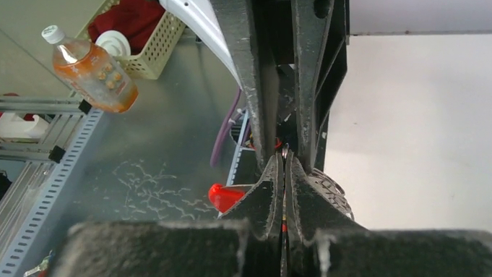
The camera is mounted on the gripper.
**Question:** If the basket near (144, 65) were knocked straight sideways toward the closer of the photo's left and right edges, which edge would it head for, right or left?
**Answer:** left

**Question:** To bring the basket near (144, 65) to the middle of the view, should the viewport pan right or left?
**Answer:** left

